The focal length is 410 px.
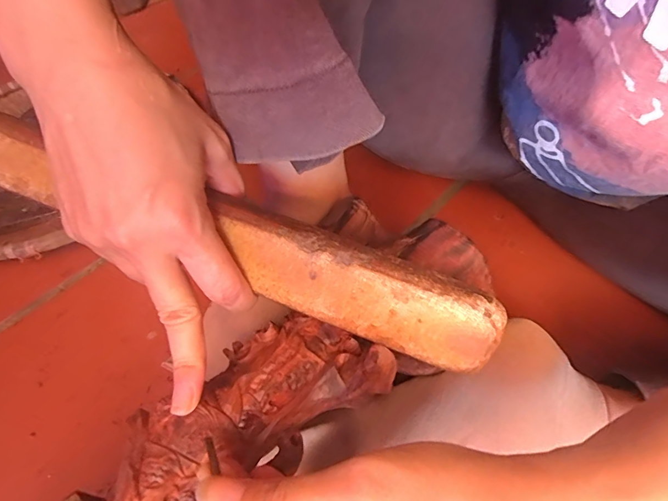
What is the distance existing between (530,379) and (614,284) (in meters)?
0.171

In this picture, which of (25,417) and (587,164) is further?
(25,417)

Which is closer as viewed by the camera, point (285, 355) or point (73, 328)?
point (285, 355)

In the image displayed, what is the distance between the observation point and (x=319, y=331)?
8.81 inches

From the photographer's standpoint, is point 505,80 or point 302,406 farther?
point 505,80

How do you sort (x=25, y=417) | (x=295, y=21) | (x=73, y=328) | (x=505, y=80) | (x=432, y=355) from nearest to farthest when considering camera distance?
(x=295, y=21) → (x=432, y=355) → (x=505, y=80) → (x=25, y=417) → (x=73, y=328)

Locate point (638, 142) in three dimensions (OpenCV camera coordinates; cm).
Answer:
(12.8, -4.6, 18.5)

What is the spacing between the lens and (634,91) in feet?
0.556

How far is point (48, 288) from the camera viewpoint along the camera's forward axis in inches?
14.00

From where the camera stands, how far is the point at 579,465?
0.422 feet

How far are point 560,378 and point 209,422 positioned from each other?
0.620 ft

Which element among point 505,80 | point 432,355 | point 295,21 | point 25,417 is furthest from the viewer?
point 25,417

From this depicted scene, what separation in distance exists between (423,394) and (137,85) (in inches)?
8.63

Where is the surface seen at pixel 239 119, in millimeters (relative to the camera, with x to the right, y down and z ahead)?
(-48, -65, 201)

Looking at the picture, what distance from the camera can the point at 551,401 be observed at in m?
0.229

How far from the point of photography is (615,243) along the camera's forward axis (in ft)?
1.096

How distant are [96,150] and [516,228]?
354 millimetres

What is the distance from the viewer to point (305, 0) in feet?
0.494

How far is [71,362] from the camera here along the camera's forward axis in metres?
0.316

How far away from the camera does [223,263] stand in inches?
7.29

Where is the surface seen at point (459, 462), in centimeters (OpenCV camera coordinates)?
(3.7, 6.4, 12.7)

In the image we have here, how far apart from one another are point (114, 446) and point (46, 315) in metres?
0.142

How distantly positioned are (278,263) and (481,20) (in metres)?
0.179
